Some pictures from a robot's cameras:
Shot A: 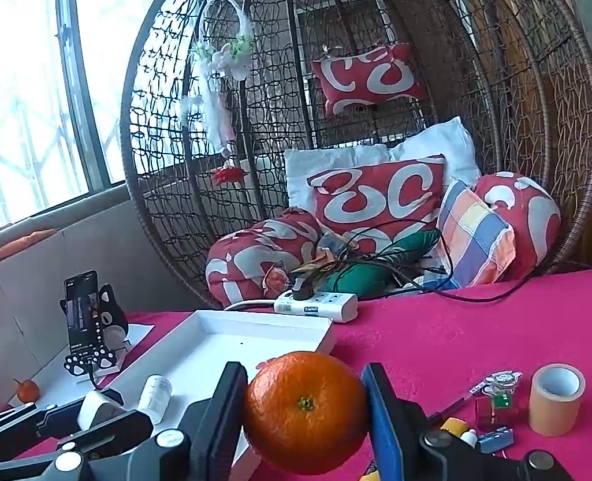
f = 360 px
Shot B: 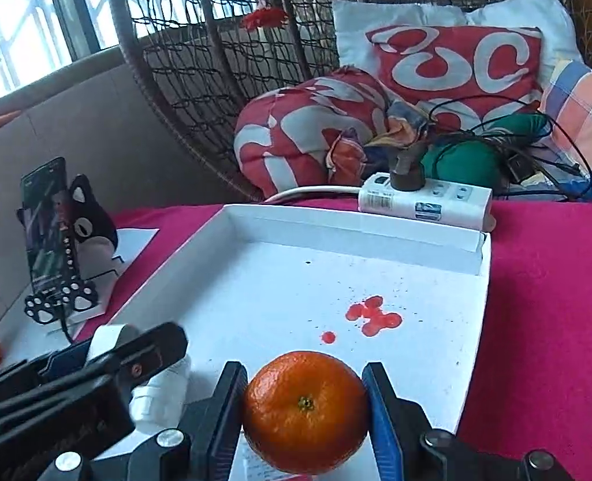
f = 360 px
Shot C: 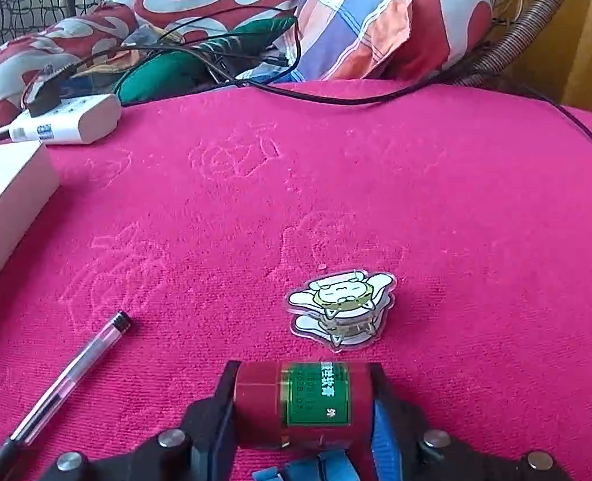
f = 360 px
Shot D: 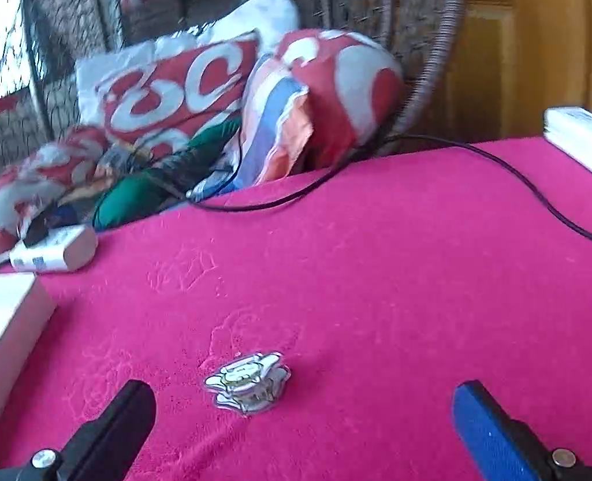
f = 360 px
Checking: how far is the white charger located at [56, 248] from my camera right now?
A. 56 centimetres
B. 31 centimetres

B.

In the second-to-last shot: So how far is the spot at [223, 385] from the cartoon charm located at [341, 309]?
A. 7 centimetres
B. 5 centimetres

B.

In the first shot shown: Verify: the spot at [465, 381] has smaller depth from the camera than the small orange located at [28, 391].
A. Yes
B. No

A.

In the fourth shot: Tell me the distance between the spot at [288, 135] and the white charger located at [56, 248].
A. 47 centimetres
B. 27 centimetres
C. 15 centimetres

B.

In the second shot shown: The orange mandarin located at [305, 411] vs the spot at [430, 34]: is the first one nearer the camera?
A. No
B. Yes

B.

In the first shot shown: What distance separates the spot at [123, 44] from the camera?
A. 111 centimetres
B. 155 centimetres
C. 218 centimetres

A.

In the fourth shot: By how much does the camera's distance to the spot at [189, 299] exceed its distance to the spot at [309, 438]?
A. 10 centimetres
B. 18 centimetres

A.

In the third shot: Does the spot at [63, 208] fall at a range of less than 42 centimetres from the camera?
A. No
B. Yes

B.

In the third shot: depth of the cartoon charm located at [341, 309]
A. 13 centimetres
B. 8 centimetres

A.

